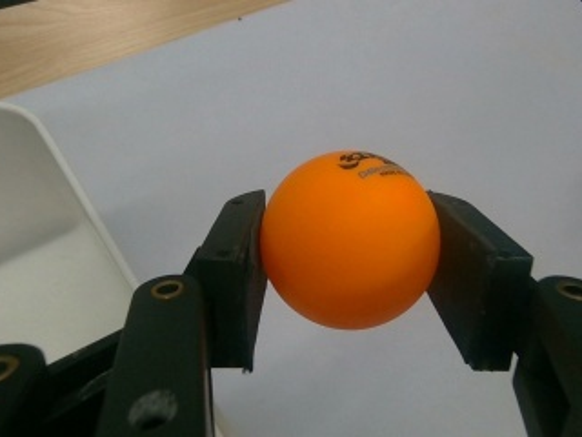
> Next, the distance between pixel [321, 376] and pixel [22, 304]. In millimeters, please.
Close to 168 millimeters.
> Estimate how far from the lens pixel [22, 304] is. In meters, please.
The camera is 0.215 meters from pixel [22, 304].
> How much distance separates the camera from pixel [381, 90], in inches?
The camera is 13.1 inches from pixel [381, 90].
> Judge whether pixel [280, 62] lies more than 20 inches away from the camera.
no
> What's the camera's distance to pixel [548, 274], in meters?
Roughly 0.290 meters.
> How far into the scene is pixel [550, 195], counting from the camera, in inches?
Around 12.7 inches.
